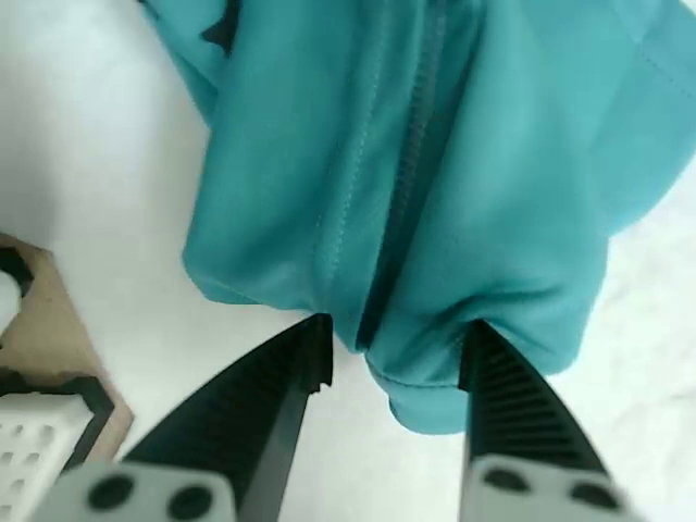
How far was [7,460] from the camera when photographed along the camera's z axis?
6.32 inches

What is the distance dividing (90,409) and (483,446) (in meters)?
0.146

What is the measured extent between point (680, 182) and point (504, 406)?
0.400 feet

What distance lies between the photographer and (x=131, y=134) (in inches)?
6.49

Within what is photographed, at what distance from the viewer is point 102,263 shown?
6.67 inches

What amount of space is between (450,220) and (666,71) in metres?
0.089

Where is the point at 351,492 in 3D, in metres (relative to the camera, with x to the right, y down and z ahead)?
(-0.002, 0.084, 0.180)

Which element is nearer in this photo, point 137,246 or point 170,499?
point 170,499

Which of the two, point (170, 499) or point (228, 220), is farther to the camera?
point (228, 220)

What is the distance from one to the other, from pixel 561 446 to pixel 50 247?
0.168 meters

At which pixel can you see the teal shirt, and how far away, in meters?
(435,163), 0.143 meters

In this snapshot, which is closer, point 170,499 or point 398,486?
point 170,499

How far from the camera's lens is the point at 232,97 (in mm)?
148

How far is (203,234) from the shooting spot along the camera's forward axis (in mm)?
152

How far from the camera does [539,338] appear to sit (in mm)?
141

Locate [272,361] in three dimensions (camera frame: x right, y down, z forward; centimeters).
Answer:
(-2.0, 2.3, 11.2)

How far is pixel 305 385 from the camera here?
118 millimetres

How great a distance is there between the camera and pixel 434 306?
138 mm
